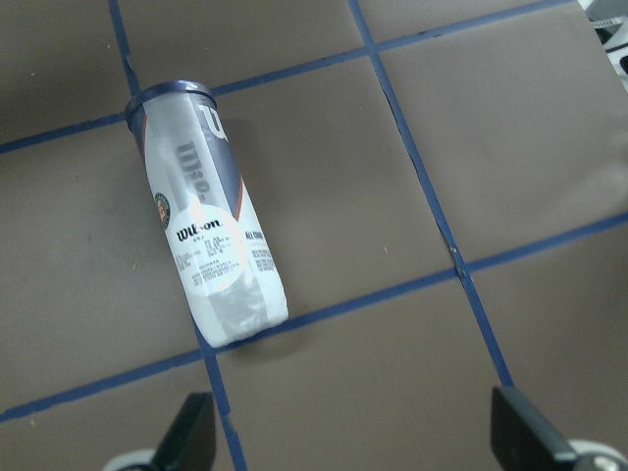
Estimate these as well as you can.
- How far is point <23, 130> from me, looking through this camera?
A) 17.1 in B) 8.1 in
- A)
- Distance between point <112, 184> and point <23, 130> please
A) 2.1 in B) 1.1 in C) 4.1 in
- C)
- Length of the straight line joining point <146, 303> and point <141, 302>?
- 0.2 in
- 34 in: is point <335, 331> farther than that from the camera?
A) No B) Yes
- A)
